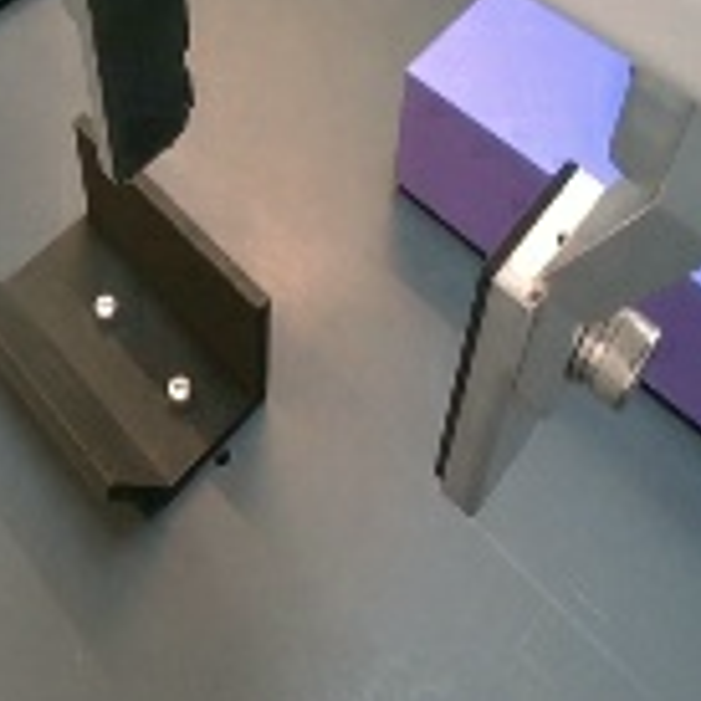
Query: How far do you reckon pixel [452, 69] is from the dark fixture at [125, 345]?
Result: 0.178 m
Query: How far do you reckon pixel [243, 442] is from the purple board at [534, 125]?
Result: 0.166 m
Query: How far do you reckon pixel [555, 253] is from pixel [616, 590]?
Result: 0.239 m
